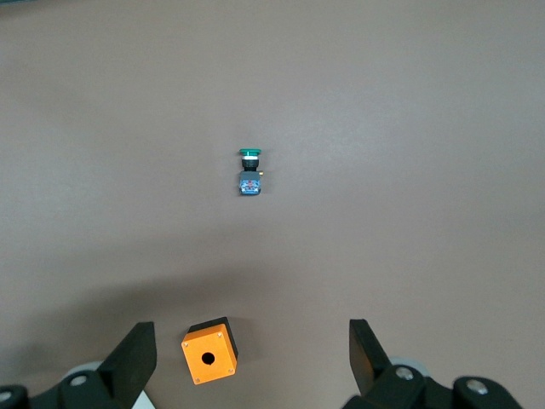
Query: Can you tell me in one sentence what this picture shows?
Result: Two dark gripper fingers reach in over a plain grey surface holding an orange and black block-like object and a small blue, black and teal object.
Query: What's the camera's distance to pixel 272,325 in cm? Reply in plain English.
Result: About 61.2 centimetres from the camera.
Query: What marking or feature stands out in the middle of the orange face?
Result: There is a round black spot, which looks like a hole, in the middle of the orange face.
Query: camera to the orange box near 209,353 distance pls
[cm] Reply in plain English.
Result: Its depth is about 55.9 centimetres.
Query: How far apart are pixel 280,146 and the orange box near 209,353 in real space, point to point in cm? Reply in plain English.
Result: Somewhere around 37.6 centimetres.
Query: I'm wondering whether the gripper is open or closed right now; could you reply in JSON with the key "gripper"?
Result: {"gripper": "open"}
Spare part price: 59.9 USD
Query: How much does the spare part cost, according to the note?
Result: The spare part costs 59.9 USD.
